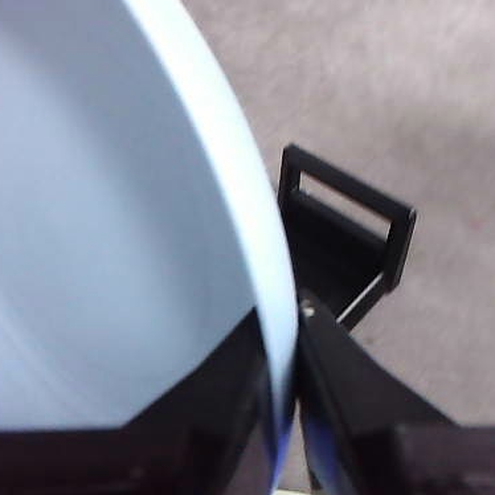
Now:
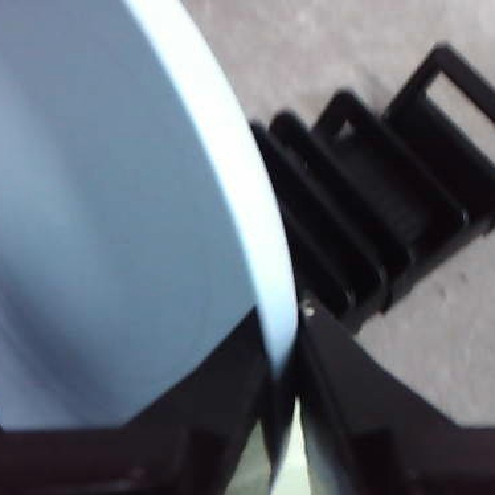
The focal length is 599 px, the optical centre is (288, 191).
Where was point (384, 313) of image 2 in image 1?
hidden
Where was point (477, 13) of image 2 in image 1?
[368, 80]
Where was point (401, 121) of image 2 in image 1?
[288, 218]
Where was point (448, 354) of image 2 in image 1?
hidden
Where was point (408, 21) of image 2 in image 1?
[300, 116]
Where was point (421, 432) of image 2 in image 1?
on the gripper
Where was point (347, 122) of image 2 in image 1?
hidden
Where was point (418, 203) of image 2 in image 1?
hidden
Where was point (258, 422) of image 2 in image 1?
on the gripper
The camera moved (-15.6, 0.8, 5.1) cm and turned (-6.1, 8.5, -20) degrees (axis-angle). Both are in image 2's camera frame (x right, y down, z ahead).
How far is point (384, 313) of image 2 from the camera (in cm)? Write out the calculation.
Same point in image 1: hidden, so can't triangulate
Estimated depth: about 35.9 cm
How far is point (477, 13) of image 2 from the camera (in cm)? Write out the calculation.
Same point in image 1: (368, 80)
Lens distortion: small
With the camera's turn undone = (368, 80) rotated by (6.1, -8.5, 20) degrees = (326, 35)
Shift in x = 326 - 477 = -151 px
Pixels from centre = 326 - 288 = 38 px
Depth = (focal length * move right - pixels from centre * move ahead) / shift = (599 * (-15.6) - 38 * 5.1) / (-151) = (-9344.4 - 193.8) / (-151) = -9538.2 / (-151) = 63.2 cm
